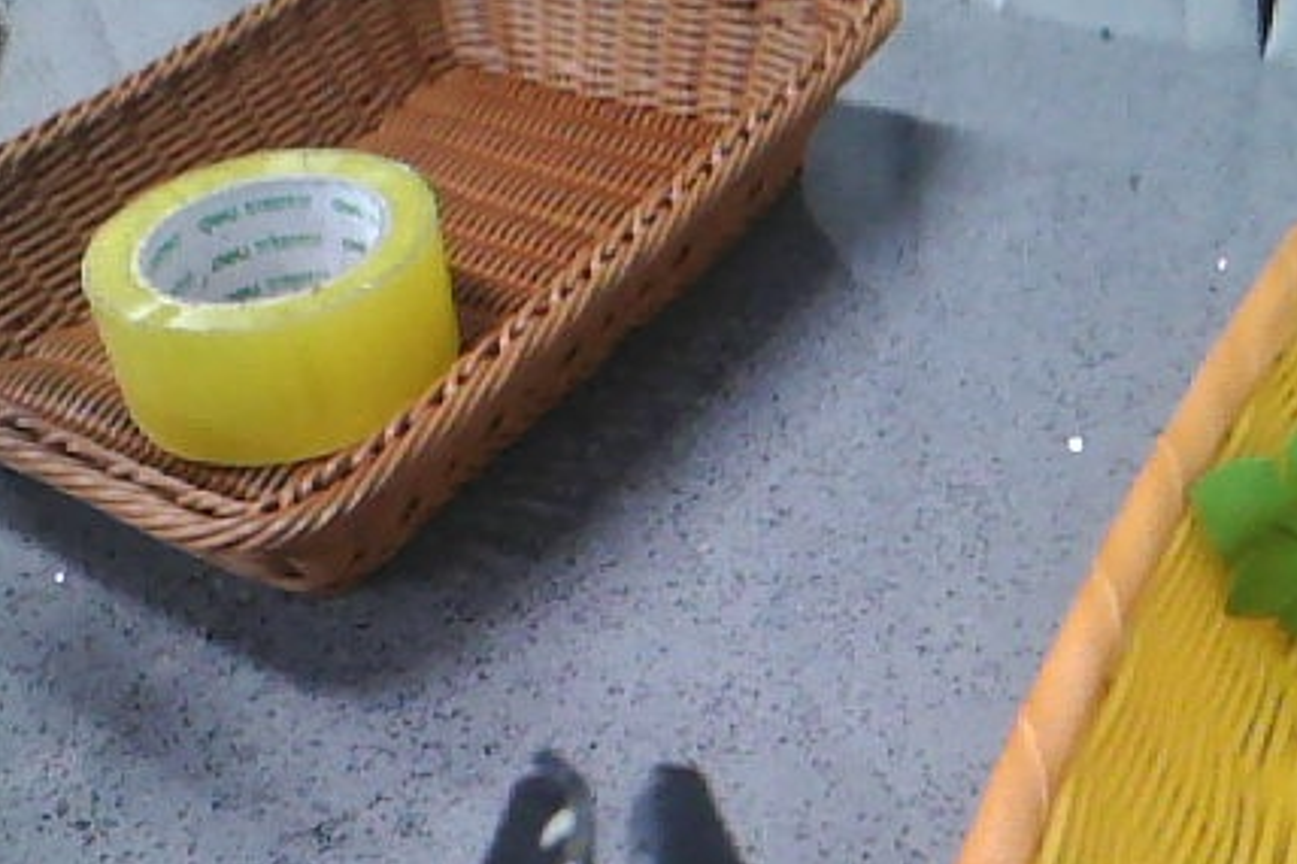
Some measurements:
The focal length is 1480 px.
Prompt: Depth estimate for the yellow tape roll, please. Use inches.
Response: ~16.9 inches

